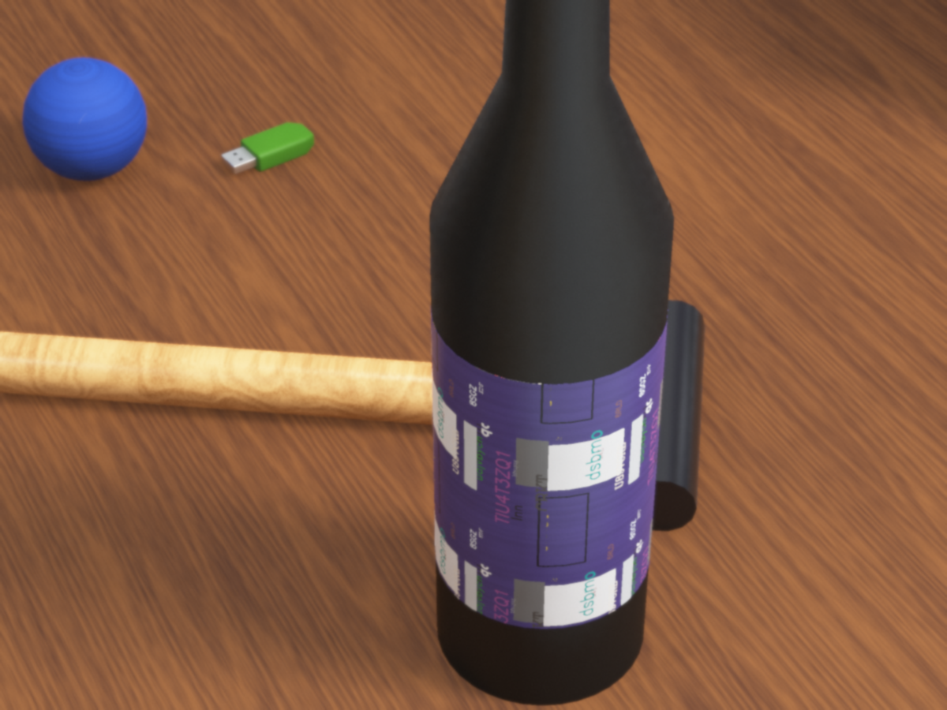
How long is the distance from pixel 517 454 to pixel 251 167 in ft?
1.195

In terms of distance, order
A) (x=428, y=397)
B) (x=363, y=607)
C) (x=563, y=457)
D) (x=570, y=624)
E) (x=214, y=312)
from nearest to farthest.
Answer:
(x=563, y=457) → (x=570, y=624) → (x=363, y=607) → (x=428, y=397) → (x=214, y=312)

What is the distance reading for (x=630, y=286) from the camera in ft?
2.085

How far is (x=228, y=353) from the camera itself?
2.806ft

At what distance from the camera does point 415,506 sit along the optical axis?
82.4 cm

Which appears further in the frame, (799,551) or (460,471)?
(799,551)

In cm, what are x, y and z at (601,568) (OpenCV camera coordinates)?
(4.3, 7.2, 70.9)

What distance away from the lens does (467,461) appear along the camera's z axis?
2.248 ft

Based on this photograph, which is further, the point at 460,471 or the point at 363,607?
the point at 363,607

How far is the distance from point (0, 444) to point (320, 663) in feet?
0.586

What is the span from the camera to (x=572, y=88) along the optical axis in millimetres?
608

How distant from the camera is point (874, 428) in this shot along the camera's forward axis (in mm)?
858

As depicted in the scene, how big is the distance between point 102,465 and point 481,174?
0.916 feet

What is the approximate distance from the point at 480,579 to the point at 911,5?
526 mm

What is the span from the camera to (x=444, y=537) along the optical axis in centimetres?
72.3

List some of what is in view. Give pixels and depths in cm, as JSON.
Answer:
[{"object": "ball", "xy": [84, 119], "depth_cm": 95.2}, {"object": "hammer", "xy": [335, 388], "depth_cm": 84.6}]

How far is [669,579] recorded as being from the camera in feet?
2.604

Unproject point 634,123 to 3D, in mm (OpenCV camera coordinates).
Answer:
(78, -113, 1028)
